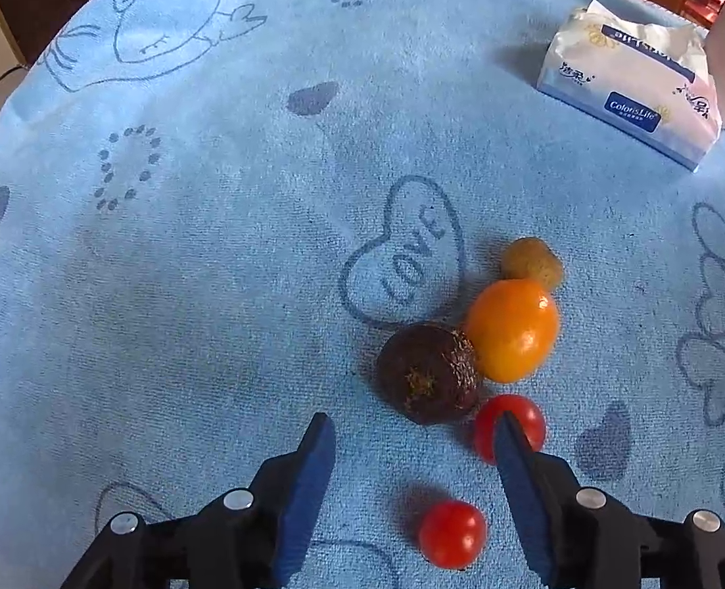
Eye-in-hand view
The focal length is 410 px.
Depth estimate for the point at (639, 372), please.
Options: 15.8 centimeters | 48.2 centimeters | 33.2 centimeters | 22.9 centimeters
15.8 centimeters
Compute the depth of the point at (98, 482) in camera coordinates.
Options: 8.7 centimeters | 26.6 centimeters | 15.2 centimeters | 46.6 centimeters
15.2 centimeters
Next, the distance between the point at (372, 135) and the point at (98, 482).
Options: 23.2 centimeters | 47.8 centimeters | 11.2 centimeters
23.2 centimeters
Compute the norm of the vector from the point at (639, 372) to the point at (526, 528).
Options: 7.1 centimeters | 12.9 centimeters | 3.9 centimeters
12.9 centimeters
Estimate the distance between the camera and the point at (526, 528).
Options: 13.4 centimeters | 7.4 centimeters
7.4 centimeters
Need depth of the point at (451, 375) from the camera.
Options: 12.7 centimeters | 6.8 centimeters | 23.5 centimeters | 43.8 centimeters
12.7 centimeters
